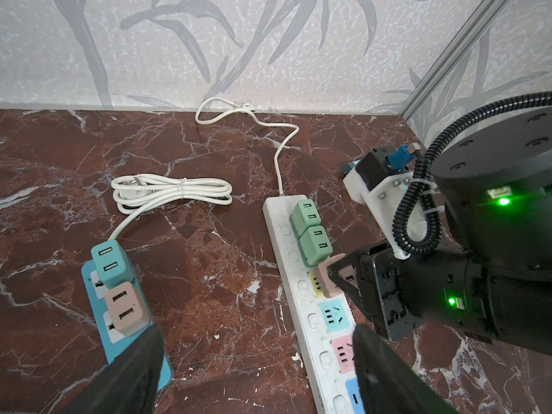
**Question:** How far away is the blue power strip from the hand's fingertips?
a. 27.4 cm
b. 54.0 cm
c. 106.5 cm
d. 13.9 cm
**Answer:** a.

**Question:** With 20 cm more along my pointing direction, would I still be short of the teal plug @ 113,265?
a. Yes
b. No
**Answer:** b.

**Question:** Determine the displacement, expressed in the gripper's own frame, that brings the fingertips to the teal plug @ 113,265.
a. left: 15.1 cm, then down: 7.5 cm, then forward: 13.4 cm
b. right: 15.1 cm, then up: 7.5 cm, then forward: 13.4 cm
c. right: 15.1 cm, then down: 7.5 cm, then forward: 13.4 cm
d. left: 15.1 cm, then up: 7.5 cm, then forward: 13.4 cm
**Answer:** a.

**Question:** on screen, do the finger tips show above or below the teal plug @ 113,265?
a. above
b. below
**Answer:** b.

